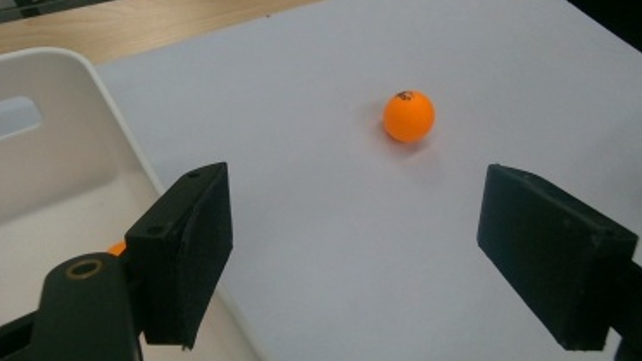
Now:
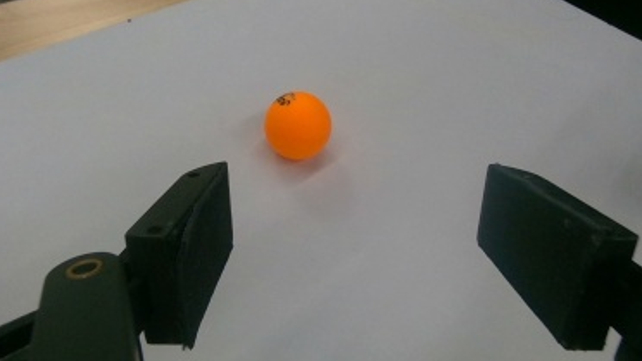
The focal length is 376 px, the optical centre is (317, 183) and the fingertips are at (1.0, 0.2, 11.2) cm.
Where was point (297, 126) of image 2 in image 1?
[411, 117]
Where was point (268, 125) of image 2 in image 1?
[387, 113]
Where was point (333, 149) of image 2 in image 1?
[433, 137]
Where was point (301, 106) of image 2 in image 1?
[416, 102]
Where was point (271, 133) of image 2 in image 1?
[389, 120]
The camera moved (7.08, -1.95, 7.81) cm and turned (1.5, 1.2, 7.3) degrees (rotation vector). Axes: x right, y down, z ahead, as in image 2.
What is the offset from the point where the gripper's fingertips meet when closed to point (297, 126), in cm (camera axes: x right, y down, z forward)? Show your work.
Same point in image 1: (411, 117)
Lens distortion: small
Corrected for the turn = (411, 117) rotated by (-1.5, -1.2, -7.3) degrees = (394, 117)
Parallax in x = 394 - 297 = 97 px
Pixels from centre = 394 - 317 = 77 px
Depth = (focal length · move right - pixels from centre · move ahead) / parallax = (376 · 7.08 - 77 · 7.81) / 97 = (2662.08 - 601.37) / 97 = 2060.71 / 97 = 21.2 cm
Right of the camera = (x - centre x) · depth / focal length = (297 - 317) · 21.2 / 376 = -1.1 cm
Down from the camera = (y - centre y) · depth / focal length = (126 - 183) · 21.2 / 376 = -3.2 cm
Offset = (right, down, depth) - fingertips = (-1.1, -3.2, 21.2) - (1.0, 0.2, 11.2) = (-2.1, -3.4, 10.0) cm
Between the fingers? no
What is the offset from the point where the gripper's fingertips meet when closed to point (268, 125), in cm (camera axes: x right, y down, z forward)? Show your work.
Same point in image 1: (387, 113)
Lens distortion: small
Corrected for the turn = (387, 113) rotated by (-1.5, -1.2, -7.3) degrees = (370, 116)
Parallax in x = 370 - 268 = 102 px
Pixels from centre = 370 - 317 = 53 px
Depth = (focal length · move right - pixels from centre · move ahead) / parallax = (376 · 7.08 - 53 · 7.81) / 102 = (2662.08 - 413.93) / 102 = 2248.15 / 102 = 22.0 cm
Right of the camera = (x - centre x) · depth / focal length = (268 - 317) · 22.0 / 376 = -2.9 cm
Down from the camera = (y - centre y) · depth / focal length = (125 - 183) · 22.0 / 376 = -3.4 cm
Offset = (right, down, depth) - fingertips = (-2.9, -3.4, 22.0) - (1.0, 0.2, 11.2) = (-3.9, -3.6, 10.8) cm
Between the fingers? no
